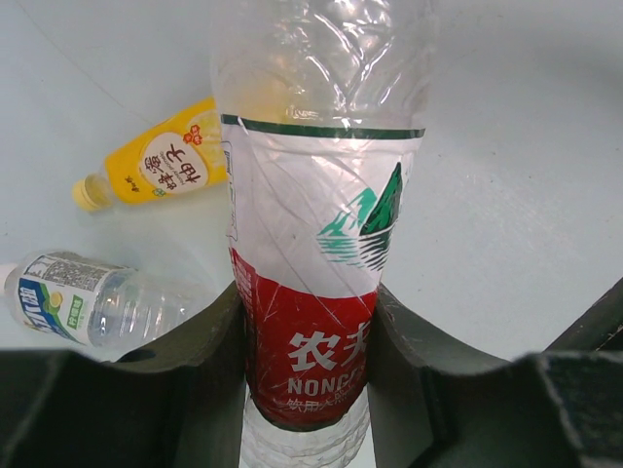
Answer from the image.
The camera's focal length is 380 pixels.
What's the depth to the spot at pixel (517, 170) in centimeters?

Approximately 30.2 cm.

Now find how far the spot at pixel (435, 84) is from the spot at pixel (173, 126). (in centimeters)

21.6 cm

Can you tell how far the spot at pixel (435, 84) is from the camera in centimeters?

The spot at pixel (435, 84) sits about 31.8 cm away.

